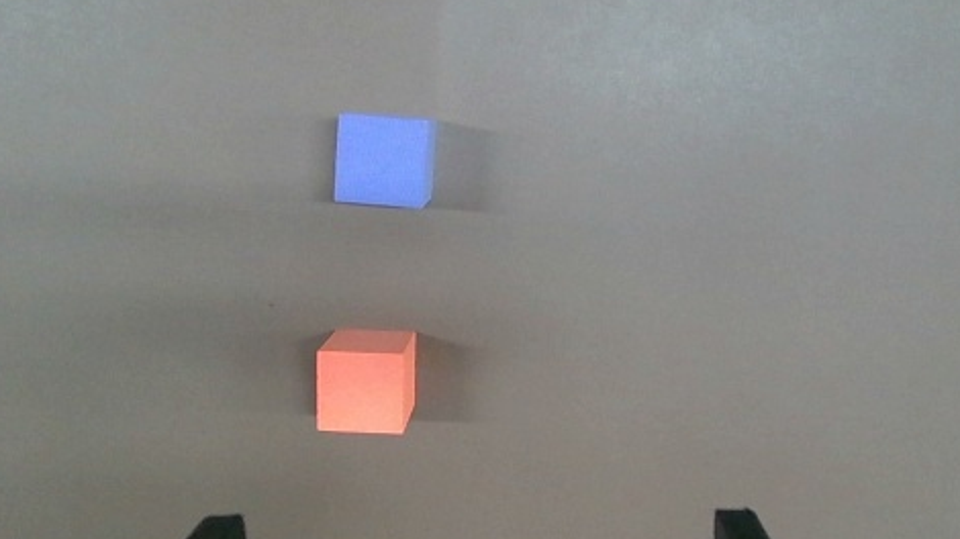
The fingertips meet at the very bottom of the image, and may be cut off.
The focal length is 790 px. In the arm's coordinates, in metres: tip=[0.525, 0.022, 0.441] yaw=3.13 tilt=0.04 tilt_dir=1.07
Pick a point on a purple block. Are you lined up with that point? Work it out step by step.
Purple block: at (385, 160)
Spot straight below the gripper: (524, 230)
Gap right in the image ≈ -0.092 m
Gap up in the image ≈ 0.057 m
Image right, in the arm's axes = (cos(yaw), sin(yaw)) = (cos(3.13), sin(3.13)) = (-1.000, 0.012)
Image up, in the arm's axes = (-sin(yaw), cos(yaw)) = (-0.012, -1.000)
Move = gap right · image right + gap up · image up = -0.092 · (-1.000, 0.012) + 0.057 · (-0.012, -1.000) = (0.091, -0.058) m
New position = tip + move = (0.525, 0.022) + (0.091, -0.058) = (0.616, -0.036) m
Length of the move = √(0.091² + (-0.058)²) = 0.108 m
Lined up (within 0.02 m)? 0.108 ≥ 0.02, so no
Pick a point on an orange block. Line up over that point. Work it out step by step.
Orange block: at (366, 380)
Spot straight below the gripper: (524, 230)
Gap right in the image ≈ -0.113 m
Gap up in the image ≈ -0.099 m
Image right, in the arm's axes = (cos(yaw), sin(yaw)) = (cos(3.13), sin(3.13)) = (-1.000, 0.012)
Image up, in the arm's axes = (-sin(yaw), cos(yaw)) = (-0.012, -1.000)
Move = gap right · image right + gap up · image up = -0.113 · (-1.000, 0.012) + (-0.099) · (-0.012, -1.000) = (0.114, 0.098) m
New position = tip + move = (0.525, 0.022) + (0.114, 0.098) = (0.639, 0.120) m
Length of the move = √(0.114² + 0.098²) = 0.150 m
Lined up to begin with (within 0.02 m)? 0.150 ≥ 0.02, so no
